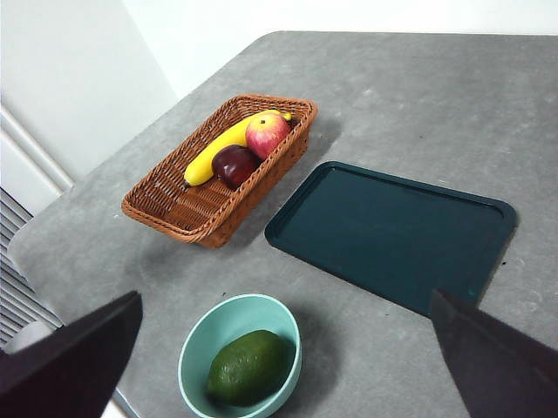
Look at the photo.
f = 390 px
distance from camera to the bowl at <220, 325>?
415 millimeters
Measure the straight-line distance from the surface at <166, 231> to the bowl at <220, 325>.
154 millimeters
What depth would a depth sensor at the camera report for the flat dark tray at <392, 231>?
468 millimeters
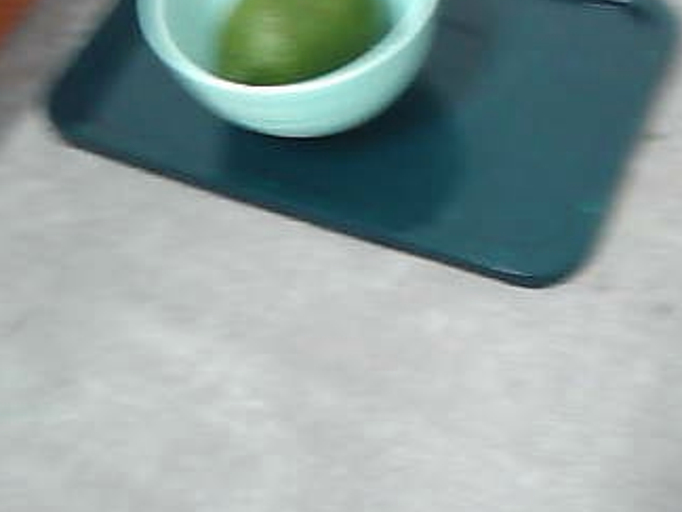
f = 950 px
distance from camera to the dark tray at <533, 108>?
421 millimeters
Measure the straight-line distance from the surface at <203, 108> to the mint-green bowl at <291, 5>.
77 millimeters
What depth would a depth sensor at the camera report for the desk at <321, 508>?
336 millimeters
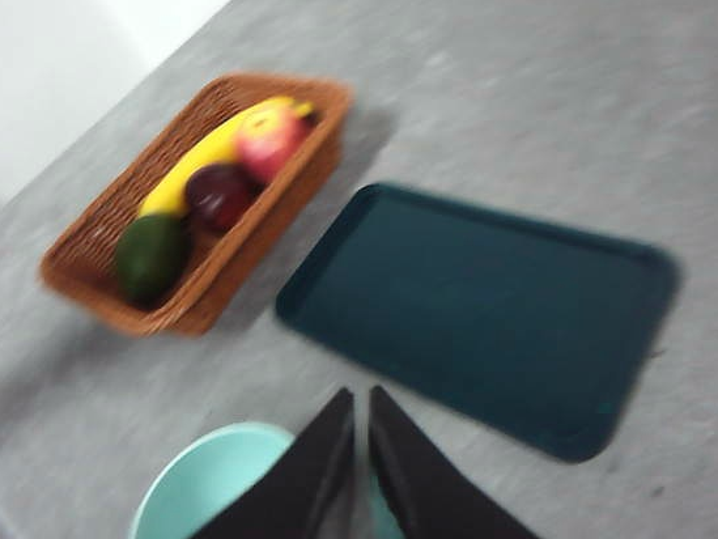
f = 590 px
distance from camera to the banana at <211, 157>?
561 millimeters
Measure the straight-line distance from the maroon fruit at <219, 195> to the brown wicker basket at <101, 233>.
141 millimeters
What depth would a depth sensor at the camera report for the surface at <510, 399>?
373 millimeters
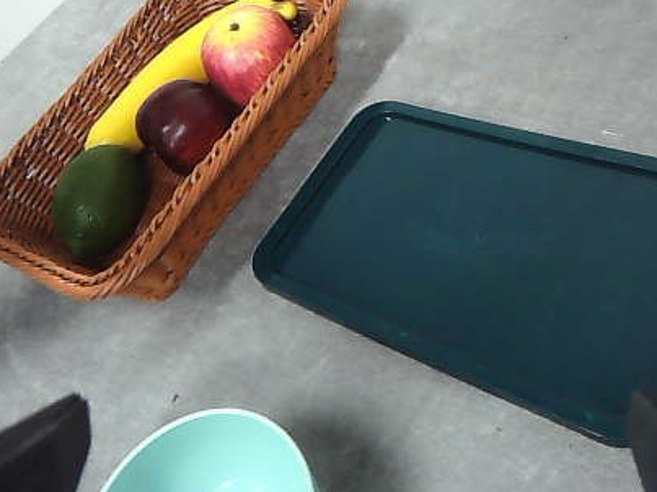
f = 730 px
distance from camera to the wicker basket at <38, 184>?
576 millimeters
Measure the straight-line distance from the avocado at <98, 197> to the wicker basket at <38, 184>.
91 millimeters
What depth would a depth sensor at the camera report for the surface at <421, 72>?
539 millimeters
